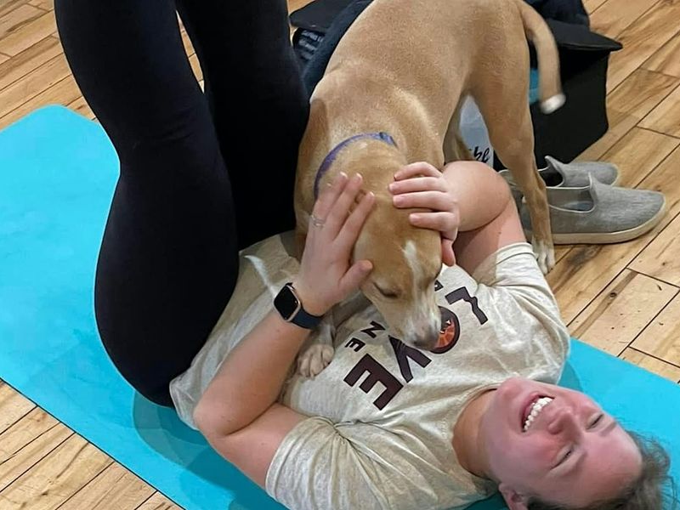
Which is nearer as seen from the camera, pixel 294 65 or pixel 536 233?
pixel 294 65

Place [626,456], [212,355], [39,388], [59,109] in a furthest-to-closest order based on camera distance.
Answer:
[59,109] → [39,388] → [212,355] → [626,456]

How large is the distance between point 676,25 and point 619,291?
126 centimetres

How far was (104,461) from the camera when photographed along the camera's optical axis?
1827mm

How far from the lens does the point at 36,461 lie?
1837 mm

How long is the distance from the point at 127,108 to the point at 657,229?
4.29 feet

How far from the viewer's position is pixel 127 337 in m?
1.65

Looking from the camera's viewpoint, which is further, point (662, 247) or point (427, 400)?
point (662, 247)

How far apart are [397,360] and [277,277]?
259mm

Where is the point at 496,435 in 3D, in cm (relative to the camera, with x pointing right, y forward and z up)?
(22, 139, -25)

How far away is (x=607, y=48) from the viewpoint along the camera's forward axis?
92.2 inches

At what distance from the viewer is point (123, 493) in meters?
1.77

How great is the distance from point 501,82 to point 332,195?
0.66 metres

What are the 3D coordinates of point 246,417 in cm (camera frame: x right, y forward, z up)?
(-14, 153, -25)

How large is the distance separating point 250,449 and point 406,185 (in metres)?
0.46

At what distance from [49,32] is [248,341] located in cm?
211

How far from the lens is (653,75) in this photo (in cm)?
279

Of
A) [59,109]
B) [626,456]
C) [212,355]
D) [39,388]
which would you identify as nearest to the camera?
[626,456]

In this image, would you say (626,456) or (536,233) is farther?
(536,233)

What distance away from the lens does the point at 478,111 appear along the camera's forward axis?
87.8 inches

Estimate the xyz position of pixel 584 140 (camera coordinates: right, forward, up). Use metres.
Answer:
(0.61, 2.50, 0.29)

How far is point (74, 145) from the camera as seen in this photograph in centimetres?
261

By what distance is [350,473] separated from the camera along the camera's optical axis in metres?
1.44
